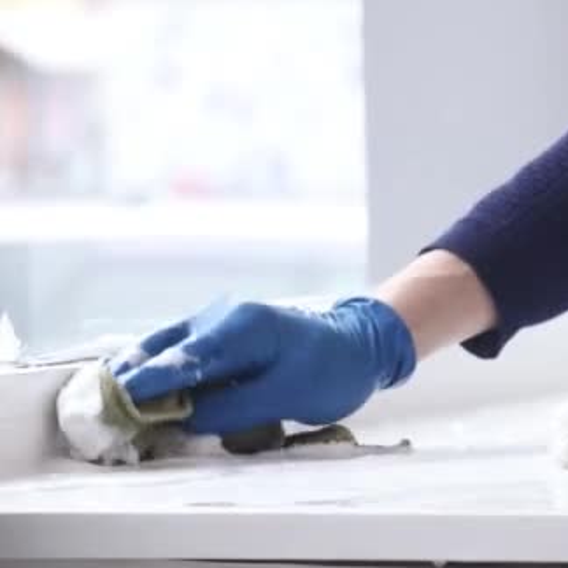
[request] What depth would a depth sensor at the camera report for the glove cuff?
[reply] 1.99m
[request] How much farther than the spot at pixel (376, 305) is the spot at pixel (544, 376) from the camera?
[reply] 0.56m
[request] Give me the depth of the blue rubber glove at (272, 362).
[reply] 1.95m
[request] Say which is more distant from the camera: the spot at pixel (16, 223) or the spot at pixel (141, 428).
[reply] the spot at pixel (16, 223)
